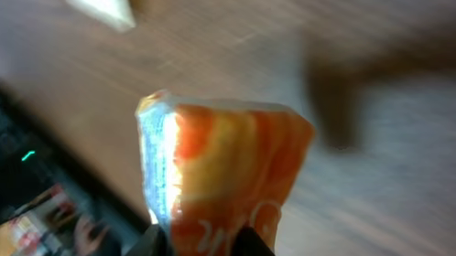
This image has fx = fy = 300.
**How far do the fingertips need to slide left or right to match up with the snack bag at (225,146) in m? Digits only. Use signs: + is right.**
0.004

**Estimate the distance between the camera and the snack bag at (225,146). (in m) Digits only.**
0.079

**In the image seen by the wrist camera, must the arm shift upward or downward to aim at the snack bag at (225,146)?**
up

